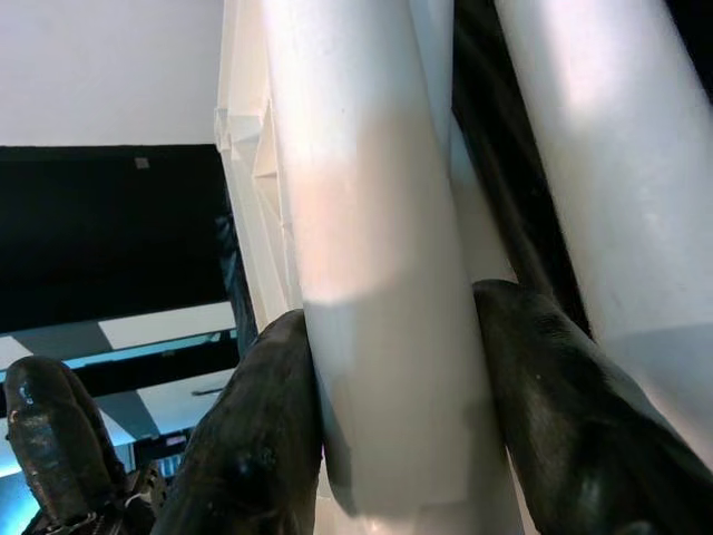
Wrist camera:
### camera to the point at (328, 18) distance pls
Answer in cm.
Its depth is about 8.3 cm.

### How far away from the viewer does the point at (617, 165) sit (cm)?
Maybe 9.9 cm.

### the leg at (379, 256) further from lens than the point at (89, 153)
Nope

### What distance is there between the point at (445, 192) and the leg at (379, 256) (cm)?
I'd say 1.9 cm.

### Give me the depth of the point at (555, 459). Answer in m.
Its depth is about 0.060 m.

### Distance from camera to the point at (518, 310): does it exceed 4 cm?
Yep

